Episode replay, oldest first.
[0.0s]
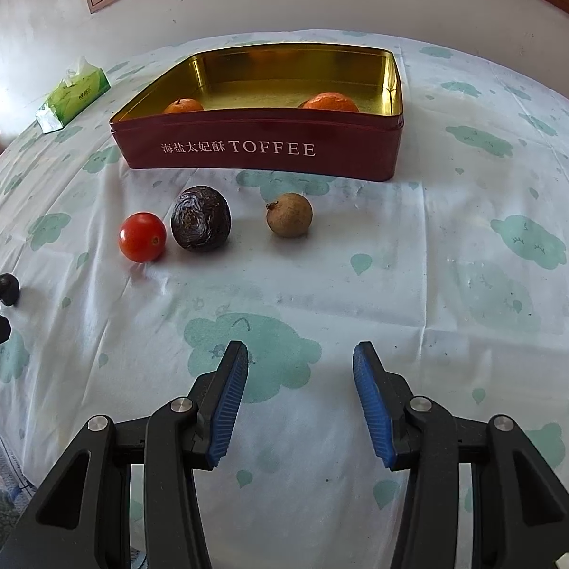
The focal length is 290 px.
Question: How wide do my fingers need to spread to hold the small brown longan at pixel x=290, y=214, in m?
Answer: 0.026 m

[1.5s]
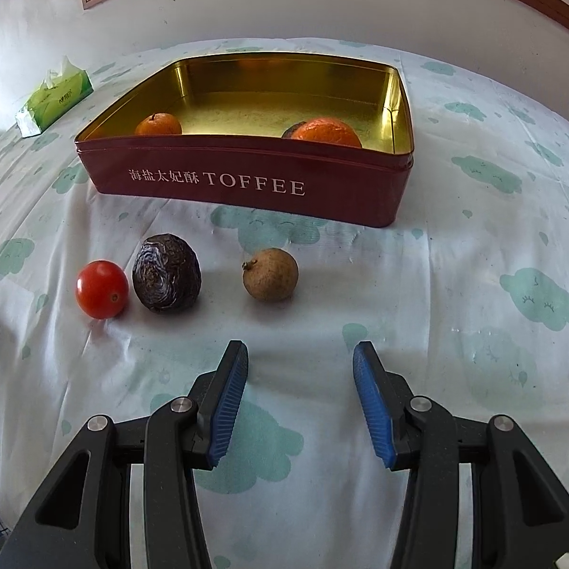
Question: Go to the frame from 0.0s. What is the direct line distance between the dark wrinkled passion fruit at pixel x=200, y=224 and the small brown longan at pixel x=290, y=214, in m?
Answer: 0.050 m

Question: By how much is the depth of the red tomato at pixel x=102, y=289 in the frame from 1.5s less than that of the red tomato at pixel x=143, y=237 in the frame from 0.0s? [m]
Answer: 0.031 m

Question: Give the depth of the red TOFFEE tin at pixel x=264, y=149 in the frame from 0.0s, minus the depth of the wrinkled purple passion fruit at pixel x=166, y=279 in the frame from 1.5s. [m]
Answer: 0.064 m

